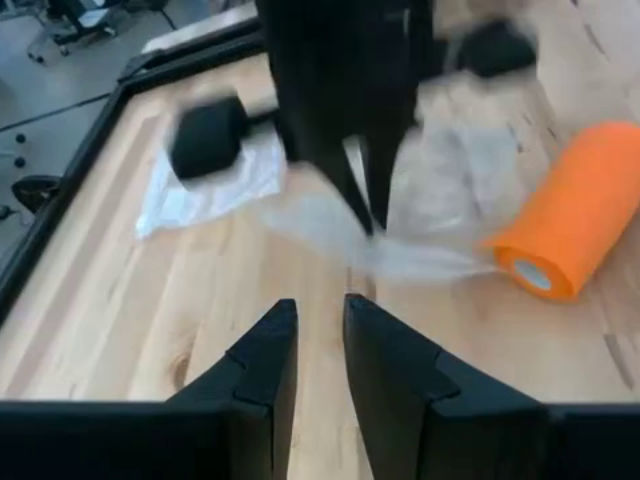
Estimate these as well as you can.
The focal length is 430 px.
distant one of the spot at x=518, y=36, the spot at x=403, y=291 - the spot at x=403, y=291
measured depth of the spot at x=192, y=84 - 57.6 cm
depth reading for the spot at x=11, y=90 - 371.7 cm
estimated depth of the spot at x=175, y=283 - 35.4 cm
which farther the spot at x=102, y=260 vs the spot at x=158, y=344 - the spot at x=102, y=260
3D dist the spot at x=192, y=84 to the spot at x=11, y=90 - 427.7 cm
